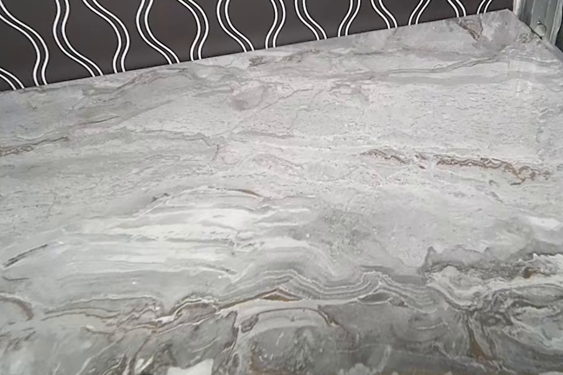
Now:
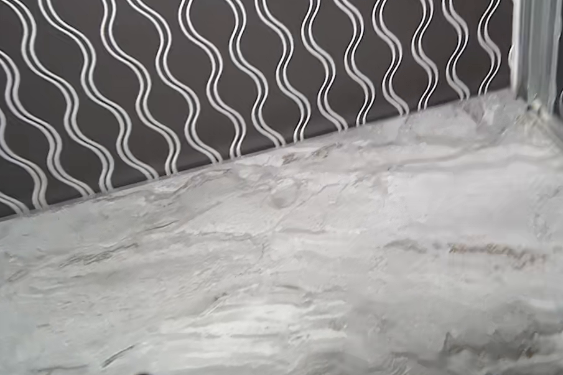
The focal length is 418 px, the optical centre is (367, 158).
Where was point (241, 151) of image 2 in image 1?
[202, 53]
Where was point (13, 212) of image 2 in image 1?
out of view
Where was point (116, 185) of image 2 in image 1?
[52, 79]
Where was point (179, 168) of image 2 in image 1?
[129, 66]
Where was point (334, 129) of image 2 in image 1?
[312, 37]
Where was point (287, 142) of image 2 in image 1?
[257, 47]
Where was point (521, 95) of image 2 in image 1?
[523, 18]
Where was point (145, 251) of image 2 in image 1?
[75, 146]
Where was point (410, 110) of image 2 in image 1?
[400, 23]
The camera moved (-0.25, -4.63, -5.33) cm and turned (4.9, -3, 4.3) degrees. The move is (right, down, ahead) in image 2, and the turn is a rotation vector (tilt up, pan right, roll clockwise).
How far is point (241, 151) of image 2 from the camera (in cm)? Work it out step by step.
In image 1: (202, 53)
Lens distortion: small, but non-square pixels can throw off triangulation
Depth ≈ 52.9 cm
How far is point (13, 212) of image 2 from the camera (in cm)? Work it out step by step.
In image 1: out of view, so can't triangulate
Depth ≈ 51.7 cm
